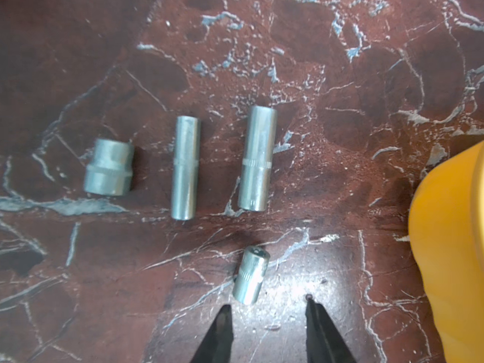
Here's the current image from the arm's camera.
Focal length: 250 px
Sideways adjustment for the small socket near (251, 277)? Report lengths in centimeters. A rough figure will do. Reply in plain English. Taken left-right from the claw, the small socket near (251, 277) is located 1 cm left.
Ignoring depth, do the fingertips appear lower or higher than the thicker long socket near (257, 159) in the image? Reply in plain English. The fingertips are lower in the image.
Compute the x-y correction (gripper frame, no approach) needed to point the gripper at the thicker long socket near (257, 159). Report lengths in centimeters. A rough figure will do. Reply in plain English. In the gripper's own frame, pointing the fingers straight at the thicker long socket near (257, 159) calls for a shift of 1 cm left and 4 cm up.
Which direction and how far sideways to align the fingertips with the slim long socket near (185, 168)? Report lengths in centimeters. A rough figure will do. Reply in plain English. Seen from the wrist camera, the slim long socket near (185, 168) is offset from the fingertips by 4 cm left.
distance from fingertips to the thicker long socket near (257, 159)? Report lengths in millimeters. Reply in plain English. The gap from the gripper tips to the thicker long socket near (257, 159) is around 63 mm.
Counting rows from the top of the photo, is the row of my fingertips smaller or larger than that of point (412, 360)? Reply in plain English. The row number is smaller for the fingertips.
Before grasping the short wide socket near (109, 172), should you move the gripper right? No.
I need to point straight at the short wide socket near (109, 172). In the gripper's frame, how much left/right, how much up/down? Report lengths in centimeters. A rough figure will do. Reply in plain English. In the gripper frame, pointing the fingers straight at the short wide socket near (109, 172) calls for a shift of 7 cm left and 4 cm up.
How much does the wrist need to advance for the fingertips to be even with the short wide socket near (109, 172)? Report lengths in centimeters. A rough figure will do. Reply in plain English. The short wide socket near (109, 172) lies ahead of the gripper tips, along the gripper axis, by 4 cm.
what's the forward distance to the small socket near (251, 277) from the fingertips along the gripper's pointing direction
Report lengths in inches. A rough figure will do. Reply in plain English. To be level with the small socket near (251, 277), the gripper must still advance 1 in.
